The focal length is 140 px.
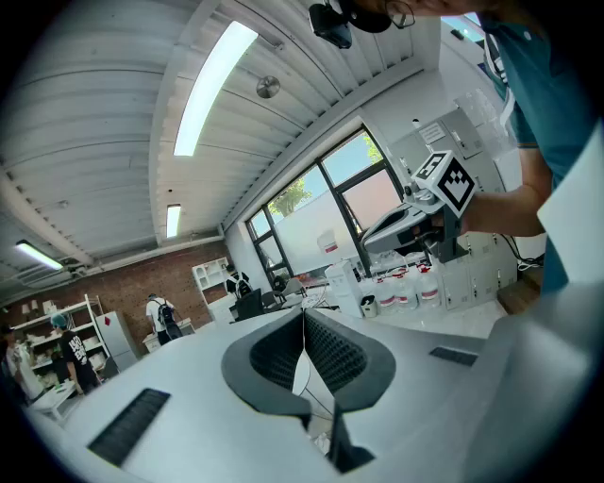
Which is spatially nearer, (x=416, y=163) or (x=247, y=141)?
(x=416, y=163)

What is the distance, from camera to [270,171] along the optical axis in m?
2.67

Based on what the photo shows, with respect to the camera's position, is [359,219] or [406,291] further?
[359,219]

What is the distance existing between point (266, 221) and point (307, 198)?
1.45 meters

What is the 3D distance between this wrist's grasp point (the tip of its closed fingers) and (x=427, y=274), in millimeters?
2074

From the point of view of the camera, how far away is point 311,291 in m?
3.04

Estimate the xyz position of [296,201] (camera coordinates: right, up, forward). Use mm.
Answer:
(-135, 821, 3062)

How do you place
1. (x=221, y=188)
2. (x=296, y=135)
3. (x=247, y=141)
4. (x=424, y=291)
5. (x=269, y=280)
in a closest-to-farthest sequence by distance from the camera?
1. (x=424, y=291)
2. (x=247, y=141)
3. (x=296, y=135)
4. (x=221, y=188)
5. (x=269, y=280)

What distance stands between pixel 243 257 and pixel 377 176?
4013mm

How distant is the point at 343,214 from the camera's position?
243.4cm

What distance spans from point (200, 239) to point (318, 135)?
14.416 ft

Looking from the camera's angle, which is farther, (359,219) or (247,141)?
(359,219)

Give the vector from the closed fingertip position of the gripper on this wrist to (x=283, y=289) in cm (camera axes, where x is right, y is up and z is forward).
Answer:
(-52.7, -130.1, 357.0)

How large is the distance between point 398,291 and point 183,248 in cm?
517.4

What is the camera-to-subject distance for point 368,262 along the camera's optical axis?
2.38m

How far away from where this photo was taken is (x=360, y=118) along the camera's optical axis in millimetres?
1698

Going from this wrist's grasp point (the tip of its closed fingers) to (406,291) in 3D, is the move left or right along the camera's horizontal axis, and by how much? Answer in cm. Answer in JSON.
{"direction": "right", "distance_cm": 134.2}

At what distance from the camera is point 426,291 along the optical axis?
142.5 centimetres

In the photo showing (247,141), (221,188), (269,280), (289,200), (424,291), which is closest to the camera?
(424,291)

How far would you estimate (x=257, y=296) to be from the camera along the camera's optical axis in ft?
7.20

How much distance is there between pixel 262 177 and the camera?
2.82 meters

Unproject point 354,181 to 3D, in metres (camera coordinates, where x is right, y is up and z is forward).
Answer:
(0.878, 0.979, 2.266)

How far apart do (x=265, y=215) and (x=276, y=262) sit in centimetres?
133.5

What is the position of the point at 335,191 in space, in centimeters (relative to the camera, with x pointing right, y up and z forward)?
(58.2, 84.0, 245.2)

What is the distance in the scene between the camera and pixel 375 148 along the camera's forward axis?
6.409ft

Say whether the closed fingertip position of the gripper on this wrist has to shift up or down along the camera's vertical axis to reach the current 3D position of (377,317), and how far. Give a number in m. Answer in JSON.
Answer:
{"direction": "down", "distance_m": 1.104}

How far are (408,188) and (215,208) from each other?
156.91 inches
